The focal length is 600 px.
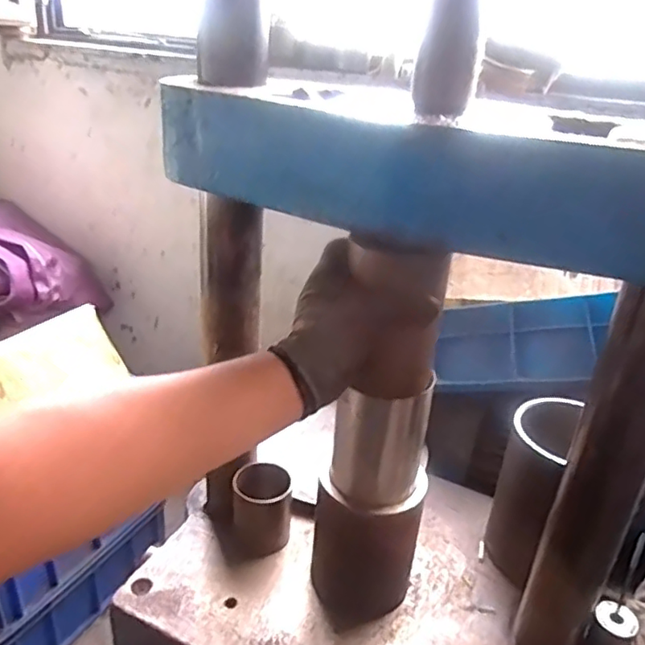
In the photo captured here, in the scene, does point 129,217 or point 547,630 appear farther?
point 129,217

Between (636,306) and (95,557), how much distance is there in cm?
96.9

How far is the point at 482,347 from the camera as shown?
33.67 inches

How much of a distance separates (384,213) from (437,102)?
3.98 inches

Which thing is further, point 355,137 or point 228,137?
point 228,137

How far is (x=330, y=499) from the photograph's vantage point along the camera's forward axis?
0.645 metres

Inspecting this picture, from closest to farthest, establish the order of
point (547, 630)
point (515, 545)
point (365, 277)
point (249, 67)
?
1. point (365, 277)
2. point (249, 67)
3. point (547, 630)
4. point (515, 545)

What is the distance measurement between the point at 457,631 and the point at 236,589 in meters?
0.244

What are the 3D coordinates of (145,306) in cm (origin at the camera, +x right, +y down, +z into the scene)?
(-44.4, -4.1, 150.2)

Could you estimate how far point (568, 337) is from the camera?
79.0 centimetres

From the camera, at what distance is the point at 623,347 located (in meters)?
0.470

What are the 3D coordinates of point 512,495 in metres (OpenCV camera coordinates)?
(0.218, 0.198, 0.686)

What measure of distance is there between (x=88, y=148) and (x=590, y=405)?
4.187 feet

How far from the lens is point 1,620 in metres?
0.908

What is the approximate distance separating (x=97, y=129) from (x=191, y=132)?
3.186ft

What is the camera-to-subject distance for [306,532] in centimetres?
73.7

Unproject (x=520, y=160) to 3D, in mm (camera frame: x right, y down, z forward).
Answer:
(129, -105, 388)

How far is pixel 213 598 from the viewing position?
654mm

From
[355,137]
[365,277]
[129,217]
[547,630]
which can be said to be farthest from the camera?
[129,217]

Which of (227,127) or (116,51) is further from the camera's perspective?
(116,51)

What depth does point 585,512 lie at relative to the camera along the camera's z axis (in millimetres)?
536

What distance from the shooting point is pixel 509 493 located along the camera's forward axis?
695mm

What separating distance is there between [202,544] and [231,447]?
334 millimetres
